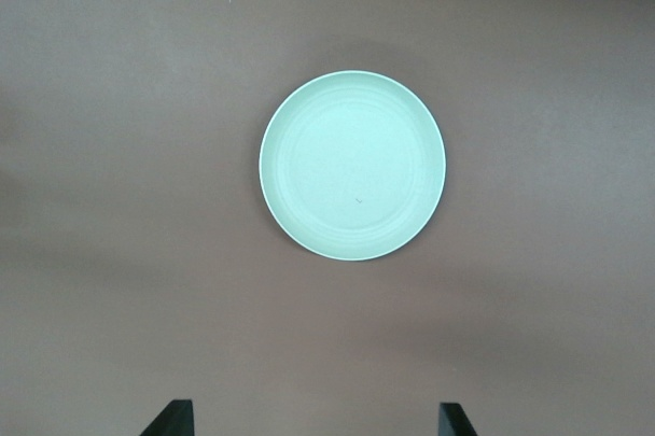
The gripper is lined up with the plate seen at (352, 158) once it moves 2.1 centimetres to the right and 14.3 centimetres up.
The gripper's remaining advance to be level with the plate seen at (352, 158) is 36.8 centimetres.
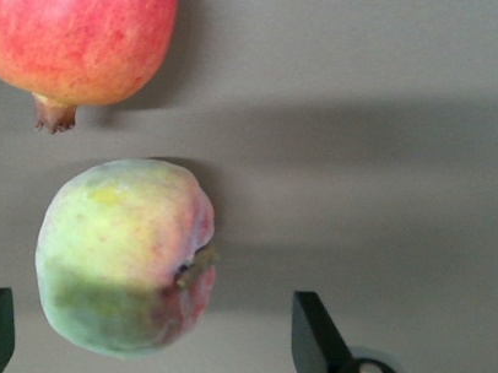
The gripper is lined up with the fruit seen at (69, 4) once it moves 2.5 centimetres to the left and 9.9 centimetres up.
